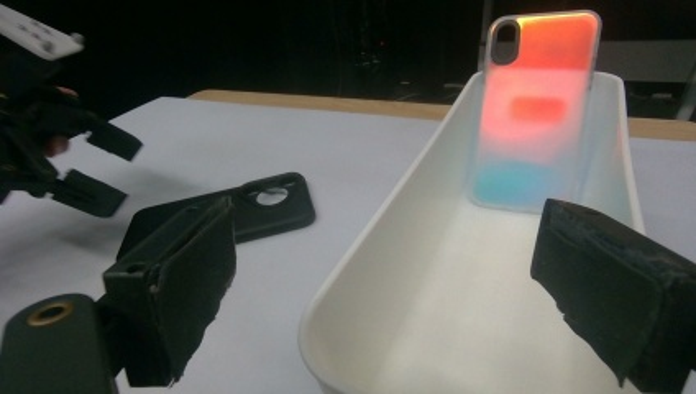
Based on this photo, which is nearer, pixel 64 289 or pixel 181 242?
pixel 181 242

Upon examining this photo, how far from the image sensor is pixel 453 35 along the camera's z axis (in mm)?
1737

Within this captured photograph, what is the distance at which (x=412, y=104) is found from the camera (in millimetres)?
542

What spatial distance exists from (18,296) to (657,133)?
62.4 cm

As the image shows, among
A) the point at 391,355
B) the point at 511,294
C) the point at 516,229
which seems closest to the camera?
the point at 391,355

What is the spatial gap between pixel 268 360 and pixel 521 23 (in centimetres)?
28.8

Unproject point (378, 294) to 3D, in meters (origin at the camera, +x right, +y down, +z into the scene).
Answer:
(0.015, 0.046, 0.166)

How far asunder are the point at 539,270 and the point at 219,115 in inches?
21.19

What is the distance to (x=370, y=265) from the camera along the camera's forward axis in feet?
0.502

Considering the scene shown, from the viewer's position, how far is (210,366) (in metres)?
0.209

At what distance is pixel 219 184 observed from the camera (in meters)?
0.378

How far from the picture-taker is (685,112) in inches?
51.89

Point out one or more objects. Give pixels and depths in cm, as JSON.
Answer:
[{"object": "tray", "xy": [386, 214], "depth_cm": 16.0}, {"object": "iridescent case", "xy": [532, 105], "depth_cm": 27.1}]

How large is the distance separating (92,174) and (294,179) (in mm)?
274

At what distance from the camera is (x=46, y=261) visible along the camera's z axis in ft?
1.006

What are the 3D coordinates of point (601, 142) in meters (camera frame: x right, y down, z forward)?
(0.176, -0.037, 0.245)

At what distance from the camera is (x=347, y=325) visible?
0.144 metres

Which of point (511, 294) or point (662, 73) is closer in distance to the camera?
point (511, 294)
